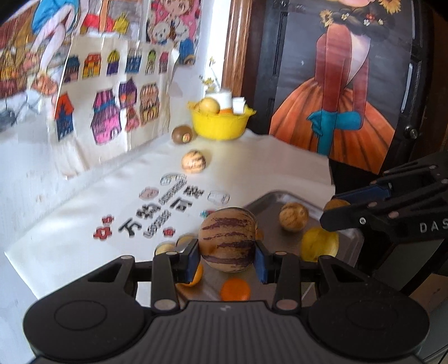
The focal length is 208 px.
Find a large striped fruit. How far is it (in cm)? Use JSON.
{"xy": [228, 242], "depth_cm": 13.2}
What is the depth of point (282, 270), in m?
0.087
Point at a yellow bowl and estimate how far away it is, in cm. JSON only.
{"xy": [220, 124], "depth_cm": 57.5}
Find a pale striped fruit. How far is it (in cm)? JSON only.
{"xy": [294, 220], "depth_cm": 30.9}
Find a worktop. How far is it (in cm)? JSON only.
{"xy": [294, 167], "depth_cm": 54.4}
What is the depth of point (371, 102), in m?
0.683
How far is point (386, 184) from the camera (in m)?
0.148
